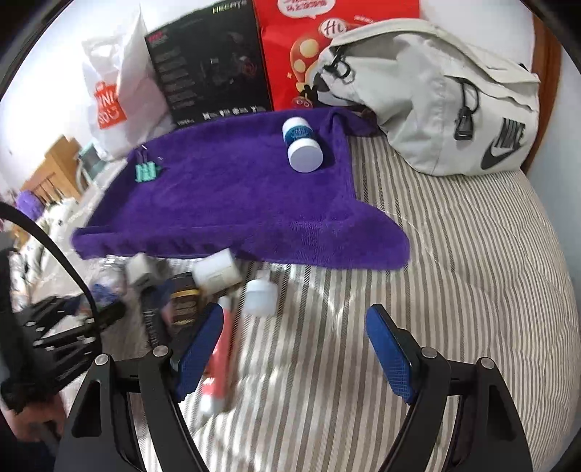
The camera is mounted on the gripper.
depth at pixel x=306, y=235 ... 15 cm
distant one of pixel x=339, y=287, pixel x=244, y=136 ... pixel x=244, y=136
distance from camera to pixel x=471, y=290 ... 15 cm
